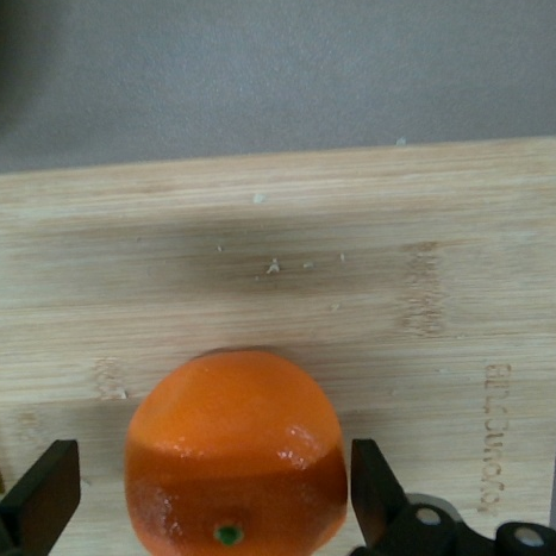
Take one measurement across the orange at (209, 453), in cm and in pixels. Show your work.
Real size ≈ 6.8 cm
Opposite edges: (125, 453), (342, 453)
Size in the image = 342 - 125 = 217 px
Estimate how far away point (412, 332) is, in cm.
17.5
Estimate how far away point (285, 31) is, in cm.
16.5
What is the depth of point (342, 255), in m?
0.17
